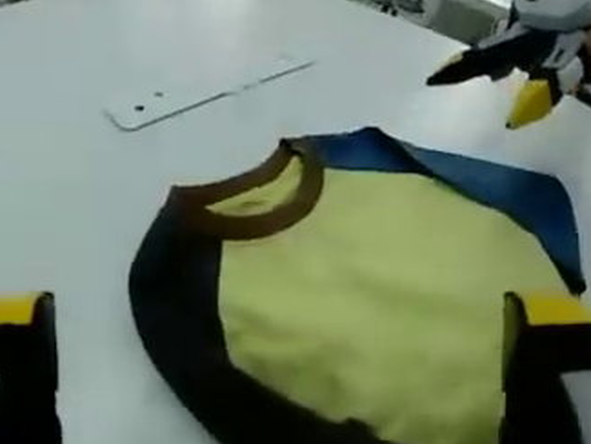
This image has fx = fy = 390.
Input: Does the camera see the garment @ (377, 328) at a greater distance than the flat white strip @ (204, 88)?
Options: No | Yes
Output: No
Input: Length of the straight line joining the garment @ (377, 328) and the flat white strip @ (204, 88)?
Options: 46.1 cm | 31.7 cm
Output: 31.7 cm
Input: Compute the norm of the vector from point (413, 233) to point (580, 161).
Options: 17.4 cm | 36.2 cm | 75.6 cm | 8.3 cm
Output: 36.2 cm
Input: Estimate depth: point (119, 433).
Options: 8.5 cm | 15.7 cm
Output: 15.7 cm
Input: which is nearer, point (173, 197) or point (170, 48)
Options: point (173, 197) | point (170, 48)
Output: point (173, 197)
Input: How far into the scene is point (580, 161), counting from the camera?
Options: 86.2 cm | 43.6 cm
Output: 43.6 cm
